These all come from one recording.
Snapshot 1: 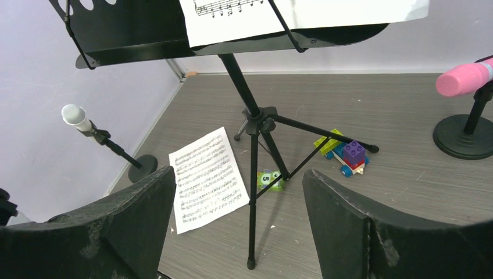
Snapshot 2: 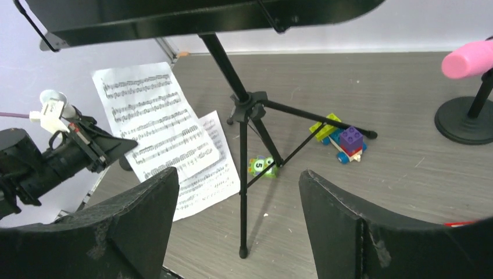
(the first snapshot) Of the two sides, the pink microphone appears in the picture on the right.
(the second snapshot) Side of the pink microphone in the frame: right.
